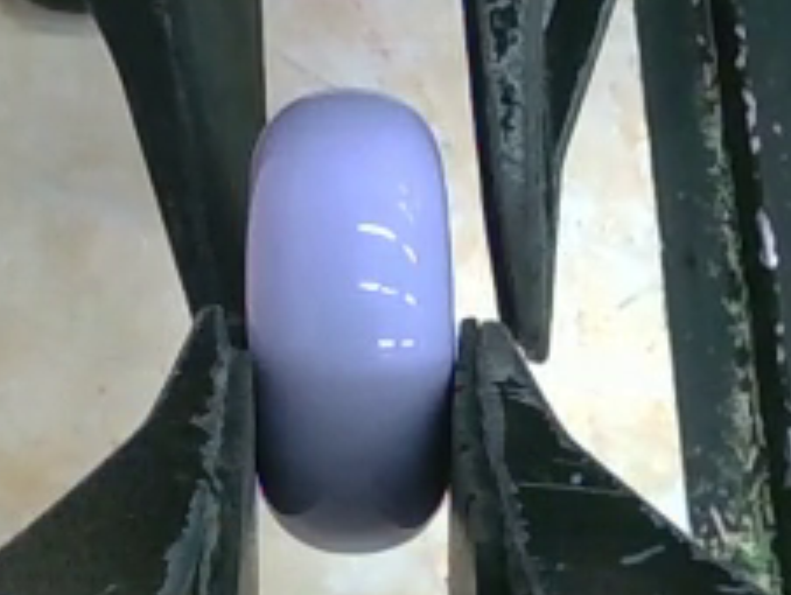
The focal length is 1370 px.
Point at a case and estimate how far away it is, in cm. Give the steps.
Location: (355, 320)
Endpoints: (351, 89), (351, 554)
Span in pixels = 554 - 89 = 465 px
True span ≈ 4.6 cm
Depth = focal length * true span / span in pixels = 1370 * 4.6 / 465 = 13.6 cm
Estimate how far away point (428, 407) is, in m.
0.127
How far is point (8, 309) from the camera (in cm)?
35.8
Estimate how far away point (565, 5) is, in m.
0.188
